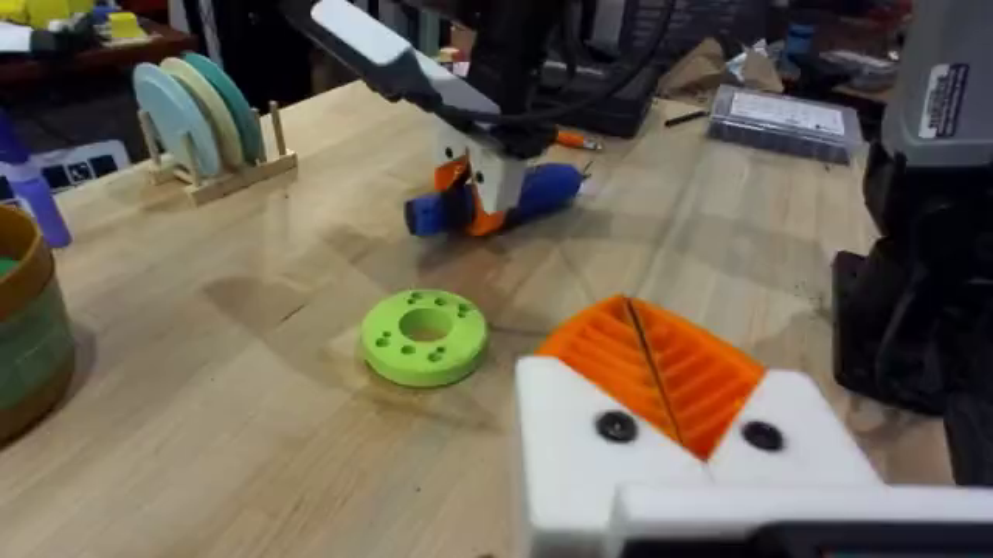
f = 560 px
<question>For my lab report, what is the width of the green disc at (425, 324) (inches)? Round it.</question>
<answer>3in or so.</answer>
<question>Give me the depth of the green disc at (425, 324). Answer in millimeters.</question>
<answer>I'd estimate 421mm.</answer>
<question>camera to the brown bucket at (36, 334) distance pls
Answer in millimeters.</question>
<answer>Roughly 317mm from the viewpoint.</answer>
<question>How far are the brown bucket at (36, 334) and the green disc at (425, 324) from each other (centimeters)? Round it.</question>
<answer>They're about 23cm apart.</answer>
